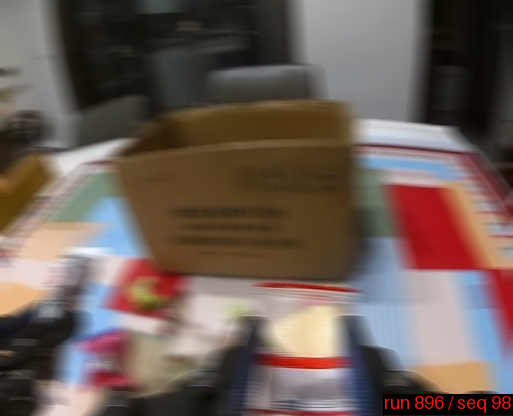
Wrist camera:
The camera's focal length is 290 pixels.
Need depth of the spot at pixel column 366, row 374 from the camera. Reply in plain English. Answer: About 7.1 cm from the camera.
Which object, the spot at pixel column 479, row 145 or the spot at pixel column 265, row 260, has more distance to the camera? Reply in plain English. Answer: The spot at pixel column 479, row 145 is further.
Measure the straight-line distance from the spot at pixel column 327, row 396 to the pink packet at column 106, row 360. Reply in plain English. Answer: Estimated: 22.8 cm.
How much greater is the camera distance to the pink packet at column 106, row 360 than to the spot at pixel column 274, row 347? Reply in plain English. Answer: The pink packet at column 106, row 360 is farther by 11.6 cm.
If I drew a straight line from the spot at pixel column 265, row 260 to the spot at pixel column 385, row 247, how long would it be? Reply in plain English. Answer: They're about 14.6 cm apart.
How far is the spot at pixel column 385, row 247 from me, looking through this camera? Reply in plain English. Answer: About 31.5 cm from the camera.
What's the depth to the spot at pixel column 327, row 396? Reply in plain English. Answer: I'd say 9.4 cm.
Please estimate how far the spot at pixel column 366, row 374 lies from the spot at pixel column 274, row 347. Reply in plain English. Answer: They're about 4.6 cm apart.
